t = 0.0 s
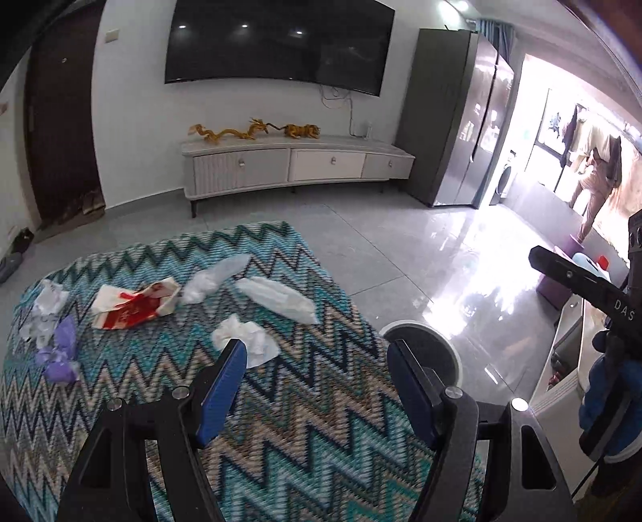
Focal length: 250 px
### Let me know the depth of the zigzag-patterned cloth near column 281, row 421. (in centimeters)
21

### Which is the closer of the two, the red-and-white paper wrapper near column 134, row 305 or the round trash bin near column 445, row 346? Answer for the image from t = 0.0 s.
red-and-white paper wrapper

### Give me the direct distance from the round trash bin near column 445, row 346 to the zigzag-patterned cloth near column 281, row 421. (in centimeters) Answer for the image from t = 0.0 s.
51

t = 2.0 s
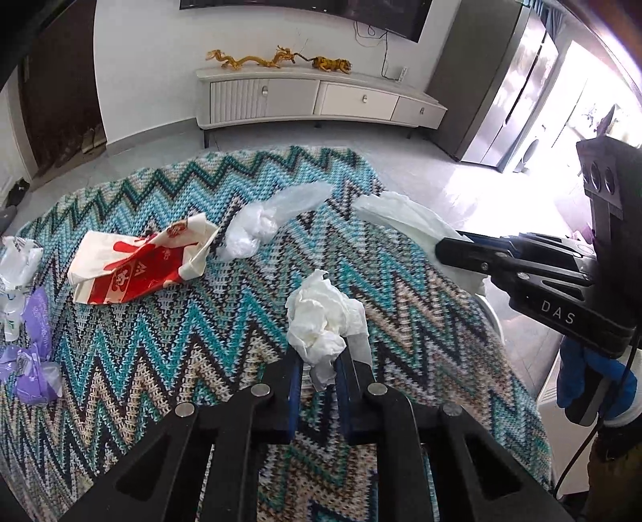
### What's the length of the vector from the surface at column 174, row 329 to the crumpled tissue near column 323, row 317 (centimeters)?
11

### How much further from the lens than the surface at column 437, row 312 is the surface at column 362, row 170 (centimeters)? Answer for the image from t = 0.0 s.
70

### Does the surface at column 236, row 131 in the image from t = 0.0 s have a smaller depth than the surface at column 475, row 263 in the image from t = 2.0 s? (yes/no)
no

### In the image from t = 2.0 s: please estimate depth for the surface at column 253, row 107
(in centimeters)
100

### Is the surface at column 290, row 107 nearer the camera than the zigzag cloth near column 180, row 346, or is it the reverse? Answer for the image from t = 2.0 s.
zigzag cloth near column 180, row 346

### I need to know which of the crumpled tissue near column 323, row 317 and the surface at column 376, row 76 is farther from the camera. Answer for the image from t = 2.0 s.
surface at column 376, row 76

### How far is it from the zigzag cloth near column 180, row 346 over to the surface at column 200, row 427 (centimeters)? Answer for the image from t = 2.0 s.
10

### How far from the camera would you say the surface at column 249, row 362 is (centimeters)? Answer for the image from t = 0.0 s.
24

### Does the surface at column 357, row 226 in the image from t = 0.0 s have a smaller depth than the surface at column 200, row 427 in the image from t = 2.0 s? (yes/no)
no

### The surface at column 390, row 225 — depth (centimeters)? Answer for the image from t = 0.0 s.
156

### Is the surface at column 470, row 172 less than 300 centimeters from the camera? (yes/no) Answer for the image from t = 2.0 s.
yes

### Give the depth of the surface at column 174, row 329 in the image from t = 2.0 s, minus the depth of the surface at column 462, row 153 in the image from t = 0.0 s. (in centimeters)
-150

